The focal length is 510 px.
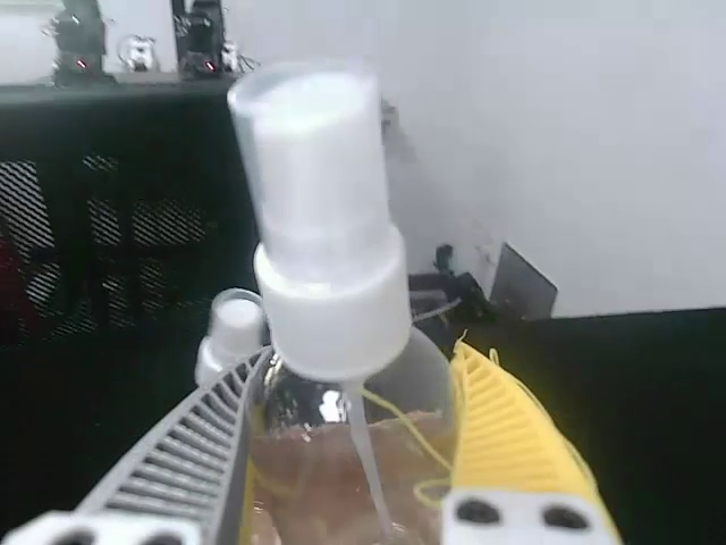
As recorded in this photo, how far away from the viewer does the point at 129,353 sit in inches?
16.20

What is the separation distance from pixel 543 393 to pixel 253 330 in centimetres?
28.6

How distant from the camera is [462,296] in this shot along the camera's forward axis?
1.813 metres

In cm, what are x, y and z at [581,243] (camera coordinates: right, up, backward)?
(53.7, 5.2, -119.9)

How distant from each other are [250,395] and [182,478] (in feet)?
0.072

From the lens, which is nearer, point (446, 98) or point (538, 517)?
point (538, 517)

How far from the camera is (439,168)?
6.000 feet

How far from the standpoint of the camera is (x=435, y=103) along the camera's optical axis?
1.712 meters

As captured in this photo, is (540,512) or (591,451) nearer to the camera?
(540,512)

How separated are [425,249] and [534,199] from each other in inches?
25.42

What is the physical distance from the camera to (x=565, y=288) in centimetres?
128.8

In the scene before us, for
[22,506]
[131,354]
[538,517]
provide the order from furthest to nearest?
[131,354] > [22,506] > [538,517]

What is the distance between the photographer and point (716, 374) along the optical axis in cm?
43.0

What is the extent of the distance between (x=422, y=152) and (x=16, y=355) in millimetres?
1563

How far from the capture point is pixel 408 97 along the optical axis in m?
1.734

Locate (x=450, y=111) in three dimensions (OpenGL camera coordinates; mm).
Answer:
(334, 509, -1706)

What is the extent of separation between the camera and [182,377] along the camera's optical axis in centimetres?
38.9
